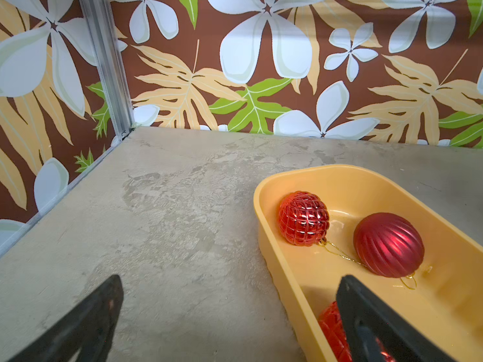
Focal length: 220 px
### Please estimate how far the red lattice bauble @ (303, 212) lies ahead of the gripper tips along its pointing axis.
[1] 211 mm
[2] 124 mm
2

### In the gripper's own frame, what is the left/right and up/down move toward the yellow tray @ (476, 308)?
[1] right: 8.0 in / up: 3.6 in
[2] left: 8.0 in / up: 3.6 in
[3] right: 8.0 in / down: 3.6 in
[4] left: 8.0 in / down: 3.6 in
3

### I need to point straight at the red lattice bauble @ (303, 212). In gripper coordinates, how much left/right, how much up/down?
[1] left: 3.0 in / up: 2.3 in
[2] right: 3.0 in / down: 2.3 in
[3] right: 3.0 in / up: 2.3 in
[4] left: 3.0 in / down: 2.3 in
2

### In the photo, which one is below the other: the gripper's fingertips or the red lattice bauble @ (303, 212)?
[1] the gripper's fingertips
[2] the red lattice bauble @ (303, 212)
1

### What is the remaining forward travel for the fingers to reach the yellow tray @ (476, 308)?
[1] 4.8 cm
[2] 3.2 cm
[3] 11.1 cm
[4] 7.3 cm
1

